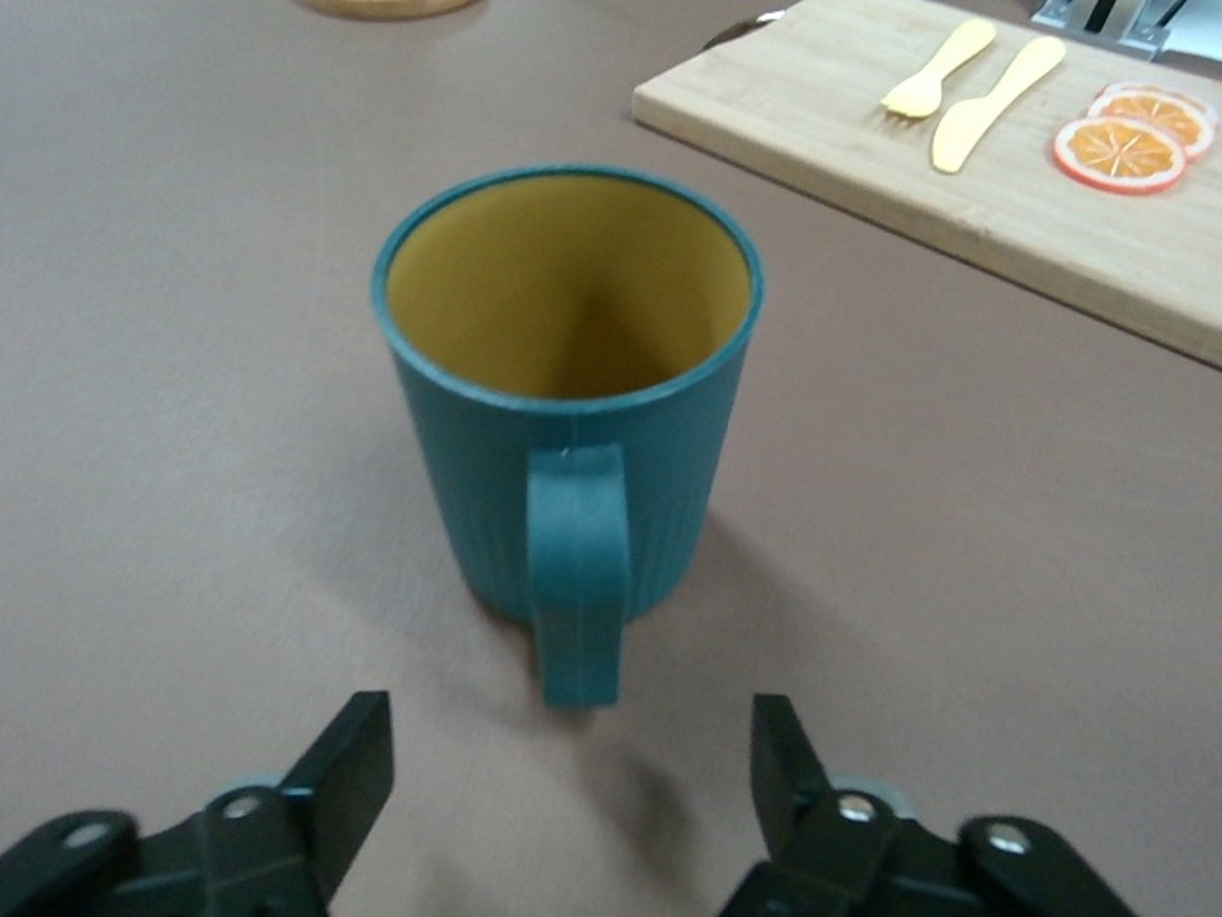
gripper opening for the teal cup (m):
0.07
farther of the teal cup and the cutting board at column 778, row 100:
cutting board
the teal cup longest visible dimension (m):
0.12
the teal cup at column 566, row 310 → the cutting board at column 778, row 100 length (m):
0.25
